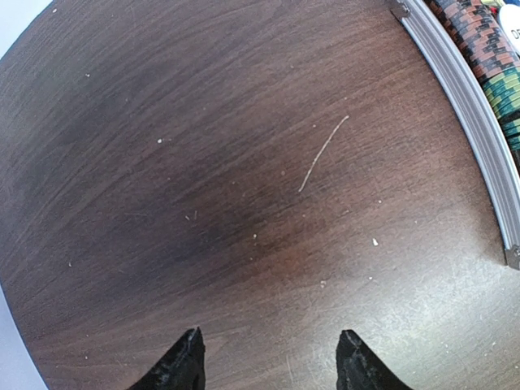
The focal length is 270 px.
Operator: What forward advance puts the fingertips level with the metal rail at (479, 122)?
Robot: 7 centimeters
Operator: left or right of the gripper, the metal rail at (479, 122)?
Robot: right
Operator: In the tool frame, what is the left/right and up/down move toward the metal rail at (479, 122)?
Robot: right 12 centimeters, up 8 centimeters
